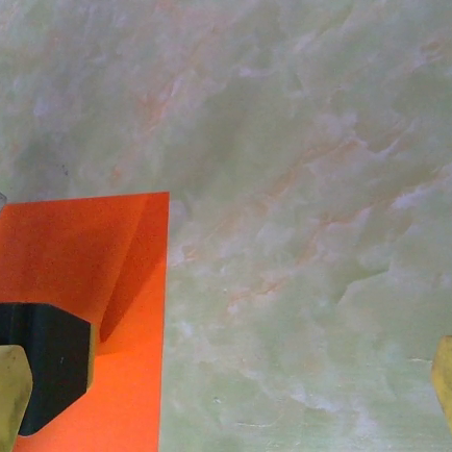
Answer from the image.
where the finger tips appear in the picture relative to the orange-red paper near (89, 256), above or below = below
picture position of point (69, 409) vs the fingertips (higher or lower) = lower
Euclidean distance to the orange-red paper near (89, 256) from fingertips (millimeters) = 199
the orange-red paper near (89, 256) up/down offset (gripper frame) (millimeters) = down 74
